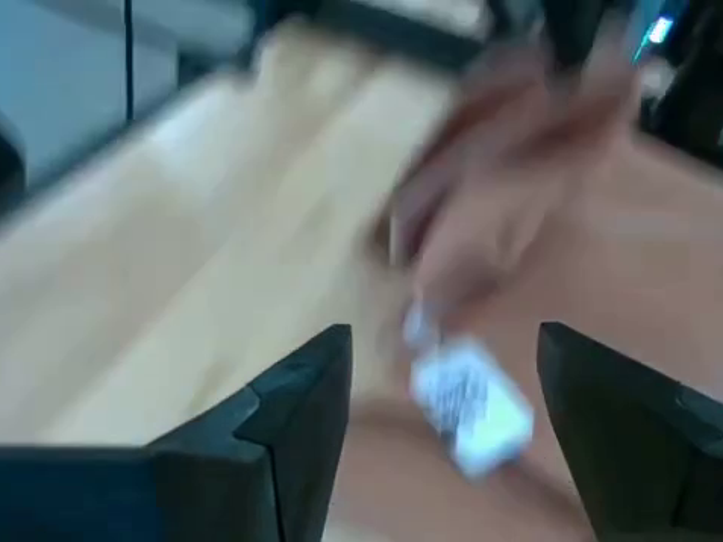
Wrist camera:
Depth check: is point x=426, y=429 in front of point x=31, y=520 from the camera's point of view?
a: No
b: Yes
a
